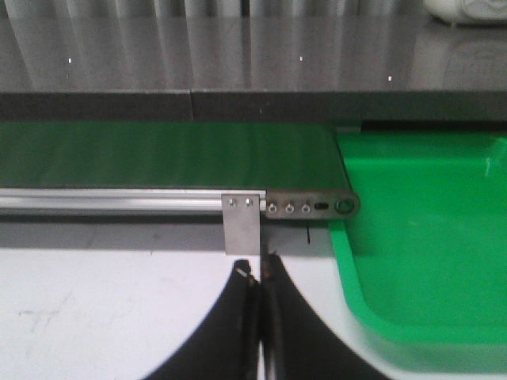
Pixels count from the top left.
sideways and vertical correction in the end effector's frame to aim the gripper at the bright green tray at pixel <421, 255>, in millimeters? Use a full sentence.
Move the gripper 153 millimetres to the right and 121 millimetres down.

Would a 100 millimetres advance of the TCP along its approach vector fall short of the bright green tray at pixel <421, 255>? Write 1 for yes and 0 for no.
1

